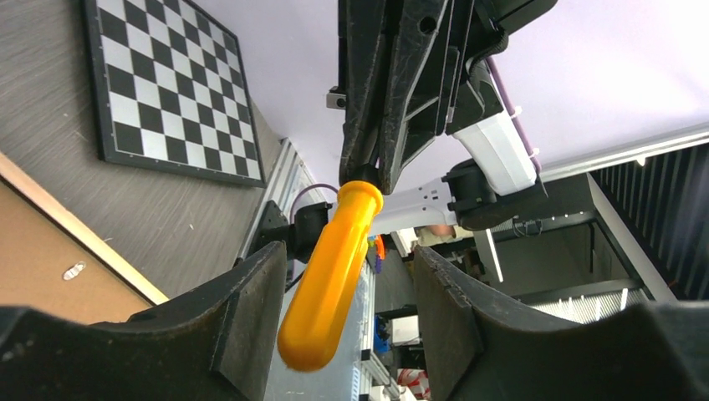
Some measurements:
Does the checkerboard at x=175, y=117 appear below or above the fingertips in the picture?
above
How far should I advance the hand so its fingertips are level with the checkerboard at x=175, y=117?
327 millimetres
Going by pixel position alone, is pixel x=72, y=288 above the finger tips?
no
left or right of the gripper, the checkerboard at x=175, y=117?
left
